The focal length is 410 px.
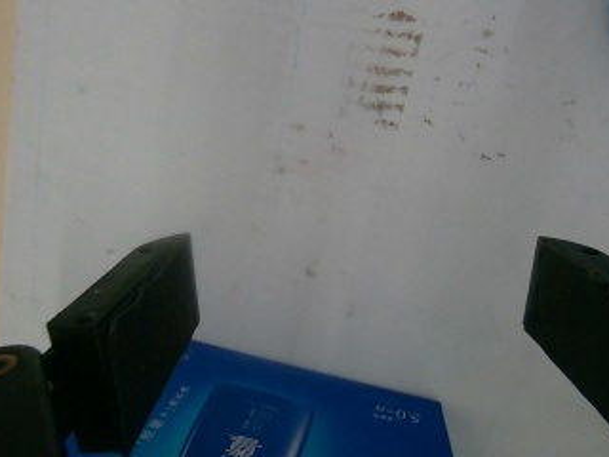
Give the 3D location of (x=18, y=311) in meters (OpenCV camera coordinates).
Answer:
(-0.238, 0.069, 0.350)

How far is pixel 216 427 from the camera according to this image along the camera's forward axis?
0.24m

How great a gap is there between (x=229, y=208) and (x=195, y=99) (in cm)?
7.9

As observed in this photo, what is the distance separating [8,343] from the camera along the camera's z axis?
35.9cm

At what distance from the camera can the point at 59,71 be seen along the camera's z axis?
0.30 m

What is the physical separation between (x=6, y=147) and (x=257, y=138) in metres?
0.20

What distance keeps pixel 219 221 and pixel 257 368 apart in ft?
0.36

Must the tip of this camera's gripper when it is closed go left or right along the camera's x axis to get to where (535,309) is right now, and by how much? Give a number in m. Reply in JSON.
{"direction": "right", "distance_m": 0.038}

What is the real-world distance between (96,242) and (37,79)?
0.412ft

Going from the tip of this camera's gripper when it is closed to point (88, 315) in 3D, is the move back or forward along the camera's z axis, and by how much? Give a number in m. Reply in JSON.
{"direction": "back", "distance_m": 0.046}

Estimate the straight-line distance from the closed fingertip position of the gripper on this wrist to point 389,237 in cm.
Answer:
17.9

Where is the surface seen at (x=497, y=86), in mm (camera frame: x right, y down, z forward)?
(123, -90, 257)

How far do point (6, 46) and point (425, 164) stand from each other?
1.044ft

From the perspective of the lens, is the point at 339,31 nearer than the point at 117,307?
No

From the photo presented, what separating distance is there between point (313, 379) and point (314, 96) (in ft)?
0.66

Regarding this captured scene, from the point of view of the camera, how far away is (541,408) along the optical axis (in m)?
0.29

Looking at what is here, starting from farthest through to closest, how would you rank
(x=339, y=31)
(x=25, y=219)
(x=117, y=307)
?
1. (x=25, y=219)
2. (x=339, y=31)
3. (x=117, y=307)

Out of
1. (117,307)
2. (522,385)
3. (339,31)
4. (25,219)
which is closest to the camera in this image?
(117,307)

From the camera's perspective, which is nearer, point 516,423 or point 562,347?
point 562,347

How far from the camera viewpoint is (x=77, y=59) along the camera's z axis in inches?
11.74

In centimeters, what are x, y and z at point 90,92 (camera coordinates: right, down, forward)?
(-15.4, -9.8, 30.1)

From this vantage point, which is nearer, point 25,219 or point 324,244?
point 324,244

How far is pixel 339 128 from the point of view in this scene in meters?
0.28

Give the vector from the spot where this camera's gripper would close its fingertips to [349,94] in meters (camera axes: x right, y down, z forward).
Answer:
(0.016, -0.096, 0.159)

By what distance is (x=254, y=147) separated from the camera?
0.29 metres

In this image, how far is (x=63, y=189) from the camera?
1.049 feet

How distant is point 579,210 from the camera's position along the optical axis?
10.39 inches
